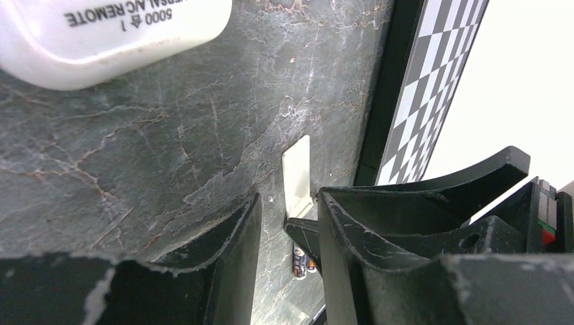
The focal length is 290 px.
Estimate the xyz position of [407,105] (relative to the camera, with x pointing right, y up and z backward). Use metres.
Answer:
(0.098, 0.049, -0.248)

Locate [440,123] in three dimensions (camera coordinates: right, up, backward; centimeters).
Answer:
(24.3, 6.5, -47.3)

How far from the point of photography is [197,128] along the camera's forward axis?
0.105 meters

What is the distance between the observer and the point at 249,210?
116 millimetres

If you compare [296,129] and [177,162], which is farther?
[296,129]

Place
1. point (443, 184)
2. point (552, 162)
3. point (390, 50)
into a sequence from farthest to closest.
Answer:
point (552, 162) → point (390, 50) → point (443, 184)

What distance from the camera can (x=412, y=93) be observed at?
0.247 metres

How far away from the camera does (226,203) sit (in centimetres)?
13.4

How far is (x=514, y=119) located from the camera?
0.483m

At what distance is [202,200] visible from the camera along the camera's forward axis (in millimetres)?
121

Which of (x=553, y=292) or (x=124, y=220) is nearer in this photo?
(x=553, y=292)

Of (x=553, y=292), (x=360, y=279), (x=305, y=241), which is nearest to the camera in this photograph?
(x=553, y=292)

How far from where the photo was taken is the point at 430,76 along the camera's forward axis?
27.6cm

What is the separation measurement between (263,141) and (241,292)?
0.070 m

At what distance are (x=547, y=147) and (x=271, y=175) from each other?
1.729ft

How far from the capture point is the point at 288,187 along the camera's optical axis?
176 mm

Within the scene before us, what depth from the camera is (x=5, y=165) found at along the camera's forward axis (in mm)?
65

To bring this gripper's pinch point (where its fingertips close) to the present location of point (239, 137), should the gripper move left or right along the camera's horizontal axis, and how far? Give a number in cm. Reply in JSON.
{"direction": "left", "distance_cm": 2.0}

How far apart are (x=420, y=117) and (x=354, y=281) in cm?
28.4

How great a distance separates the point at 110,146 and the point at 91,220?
0.076 ft

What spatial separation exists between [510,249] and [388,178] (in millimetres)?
204

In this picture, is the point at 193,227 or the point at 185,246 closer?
the point at 185,246

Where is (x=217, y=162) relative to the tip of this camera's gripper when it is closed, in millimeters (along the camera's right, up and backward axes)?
(-28, 19, 30)

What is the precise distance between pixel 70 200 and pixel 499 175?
0.166 meters

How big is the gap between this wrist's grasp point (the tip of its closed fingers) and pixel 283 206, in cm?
3.3

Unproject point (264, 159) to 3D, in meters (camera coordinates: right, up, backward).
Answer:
(-0.014, 0.002, -0.146)

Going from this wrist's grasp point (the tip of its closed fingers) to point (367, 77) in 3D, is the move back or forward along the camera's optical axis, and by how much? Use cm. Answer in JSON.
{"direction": "forward", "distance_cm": 6.1}
